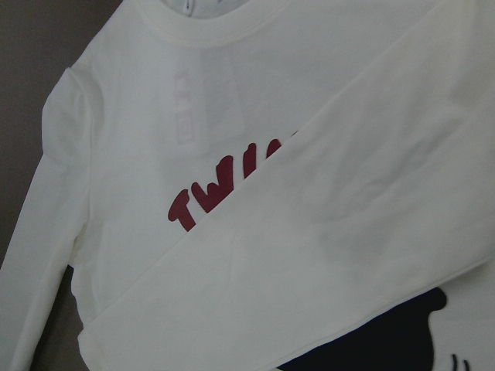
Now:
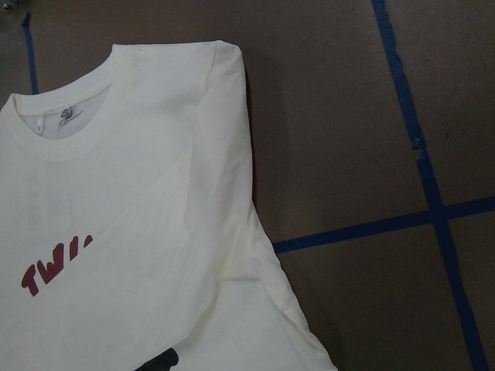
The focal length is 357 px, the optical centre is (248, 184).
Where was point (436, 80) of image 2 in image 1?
out of view
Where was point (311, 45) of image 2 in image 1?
out of view
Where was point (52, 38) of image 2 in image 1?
out of view
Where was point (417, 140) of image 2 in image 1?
out of view
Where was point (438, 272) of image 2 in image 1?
out of view
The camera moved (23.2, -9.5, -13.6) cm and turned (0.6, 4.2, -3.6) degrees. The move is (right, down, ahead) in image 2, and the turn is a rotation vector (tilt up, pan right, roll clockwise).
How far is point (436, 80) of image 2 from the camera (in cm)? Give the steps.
Same point in image 1: out of view, so can't triangulate
Estimated depth ~ 29.1 cm
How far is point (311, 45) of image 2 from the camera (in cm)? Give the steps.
Same point in image 1: out of view, so can't triangulate
Estimated depth ~ 32.9 cm
